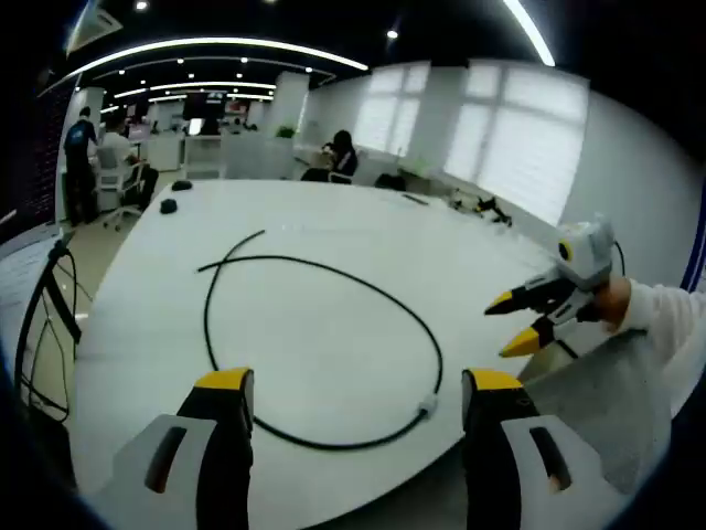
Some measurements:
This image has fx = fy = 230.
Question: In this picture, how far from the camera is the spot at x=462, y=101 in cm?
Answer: 217.5 centimetres

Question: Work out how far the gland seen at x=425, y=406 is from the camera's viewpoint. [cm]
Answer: 25.2 centimetres

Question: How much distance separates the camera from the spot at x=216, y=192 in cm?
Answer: 76.5 centimetres

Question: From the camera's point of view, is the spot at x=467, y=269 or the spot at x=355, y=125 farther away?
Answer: the spot at x=355, y=125

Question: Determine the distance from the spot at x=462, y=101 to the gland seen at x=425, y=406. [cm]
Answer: 322.8 centimetres

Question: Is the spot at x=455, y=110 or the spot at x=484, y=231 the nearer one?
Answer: the spot at x=484, y=231

